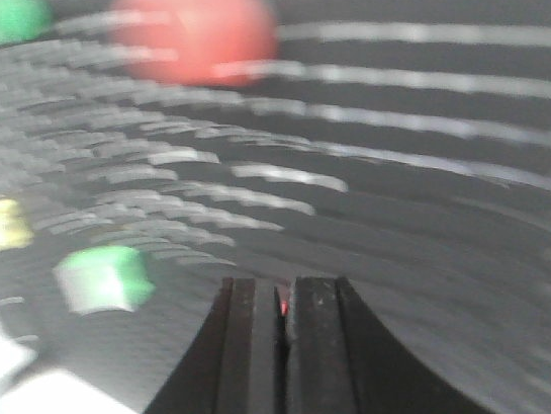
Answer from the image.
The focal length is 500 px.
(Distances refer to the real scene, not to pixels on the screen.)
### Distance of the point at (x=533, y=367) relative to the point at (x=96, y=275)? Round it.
roughly 24 cm

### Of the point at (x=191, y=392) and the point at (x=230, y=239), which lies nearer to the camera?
The point at (x=191, y=392) is closer.

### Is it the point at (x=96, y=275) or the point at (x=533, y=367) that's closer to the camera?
The point at (x=533, y=367).

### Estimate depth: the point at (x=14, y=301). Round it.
Depth: 49 cm.

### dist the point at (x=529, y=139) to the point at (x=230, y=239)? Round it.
Close to 15 cm.

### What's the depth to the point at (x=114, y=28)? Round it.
The point at (x=114, y=28) sits about 24 cm away.

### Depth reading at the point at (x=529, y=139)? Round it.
The camera is 16 cm from the point at (x=529, y=139).

